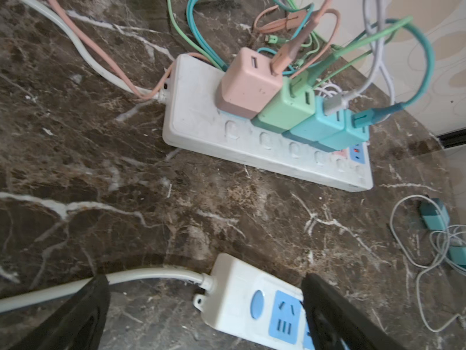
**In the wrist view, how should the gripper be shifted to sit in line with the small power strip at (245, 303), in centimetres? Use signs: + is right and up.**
(3.3, -7.2)

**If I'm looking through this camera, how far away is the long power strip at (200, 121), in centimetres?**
17.4

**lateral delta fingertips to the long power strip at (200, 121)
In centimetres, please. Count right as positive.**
-0.4

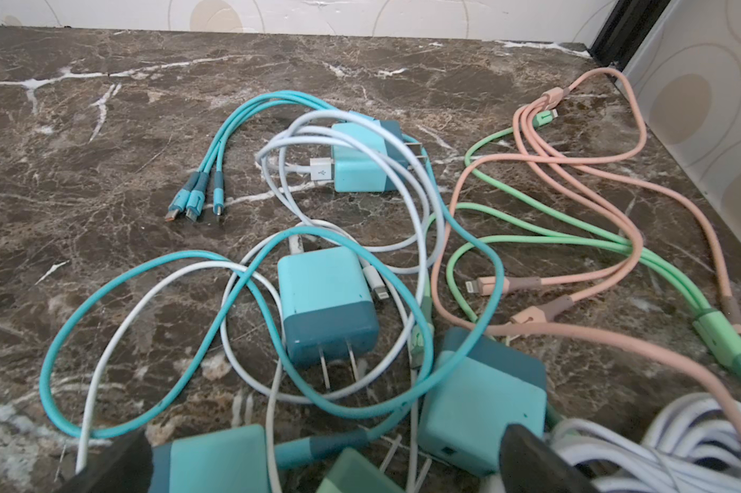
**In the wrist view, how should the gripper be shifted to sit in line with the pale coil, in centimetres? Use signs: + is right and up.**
(15.1, -5.1)

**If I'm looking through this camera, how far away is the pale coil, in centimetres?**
14.5

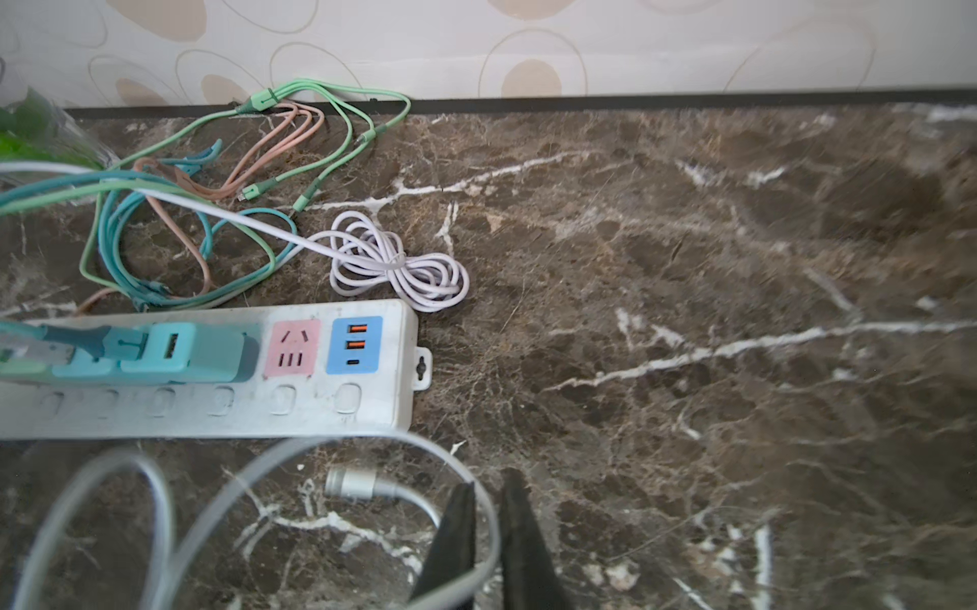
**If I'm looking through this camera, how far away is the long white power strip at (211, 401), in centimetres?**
21.2

